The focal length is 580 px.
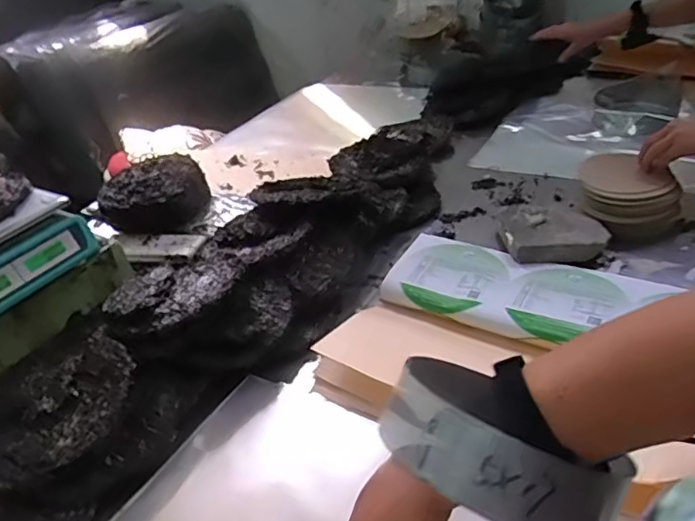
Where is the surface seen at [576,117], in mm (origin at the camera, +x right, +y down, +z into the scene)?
(495, -311, 1246)

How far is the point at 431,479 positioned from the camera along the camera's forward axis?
35.5 cm

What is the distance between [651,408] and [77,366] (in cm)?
65.2

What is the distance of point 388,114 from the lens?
151.8cm

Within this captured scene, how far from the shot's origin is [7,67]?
222.2cm

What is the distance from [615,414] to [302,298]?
566 millimetres

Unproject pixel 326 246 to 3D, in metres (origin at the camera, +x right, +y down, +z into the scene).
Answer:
(-0.033, -0.023, 0.925)

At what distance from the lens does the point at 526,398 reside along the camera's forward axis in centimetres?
35.4

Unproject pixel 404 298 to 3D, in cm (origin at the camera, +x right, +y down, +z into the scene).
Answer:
(8.4, 5.6, 84.9)

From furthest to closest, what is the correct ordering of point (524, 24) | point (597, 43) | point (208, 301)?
1. point (524, 24)
2. point (597, 43)
3. point (208, 301)

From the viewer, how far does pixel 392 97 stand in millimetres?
1619

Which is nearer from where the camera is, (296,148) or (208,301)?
(208,301)

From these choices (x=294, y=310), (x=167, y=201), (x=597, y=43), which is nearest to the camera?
(x=294, y=310)

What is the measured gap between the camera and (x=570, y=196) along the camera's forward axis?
1041mm

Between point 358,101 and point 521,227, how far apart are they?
0.874m

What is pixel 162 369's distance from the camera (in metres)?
0.717

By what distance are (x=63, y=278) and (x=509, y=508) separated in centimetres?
79.8

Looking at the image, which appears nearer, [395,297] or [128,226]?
[395,297]

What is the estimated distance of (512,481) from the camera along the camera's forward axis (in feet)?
1.101

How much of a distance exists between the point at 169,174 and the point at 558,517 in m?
1.022

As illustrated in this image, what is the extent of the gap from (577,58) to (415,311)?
980 mm

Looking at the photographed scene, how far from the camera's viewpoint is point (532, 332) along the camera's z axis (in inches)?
29.51

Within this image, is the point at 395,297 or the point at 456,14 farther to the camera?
the point at 456,14
